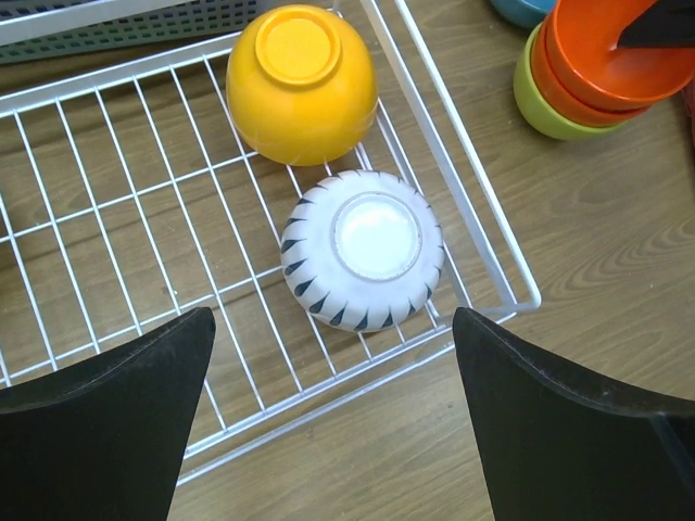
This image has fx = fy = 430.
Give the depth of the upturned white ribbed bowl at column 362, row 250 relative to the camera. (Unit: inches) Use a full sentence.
Along the camera's viewing axis, the upturned white ribbed bowl at column 362, row 250 is 9.9 inches out.
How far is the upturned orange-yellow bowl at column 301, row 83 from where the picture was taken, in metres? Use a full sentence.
The upturned orange-yellow bowl at column 301, row 83 appears at a camera distance of 0.255 metres.
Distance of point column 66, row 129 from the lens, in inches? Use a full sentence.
The range from the camera to point column 66, row 129 is 12.2 inches.
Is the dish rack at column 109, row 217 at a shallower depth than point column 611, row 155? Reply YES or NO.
YES
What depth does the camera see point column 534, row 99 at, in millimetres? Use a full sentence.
Seen from the camera, point column 534, row 99 lies at a depth of 350 millimetres.
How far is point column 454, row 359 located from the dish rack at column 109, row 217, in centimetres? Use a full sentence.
In the real scene, point column 454, row 359 and the dish rack at column 109, row 217 are separated by 29.5 centimetres, point to point.
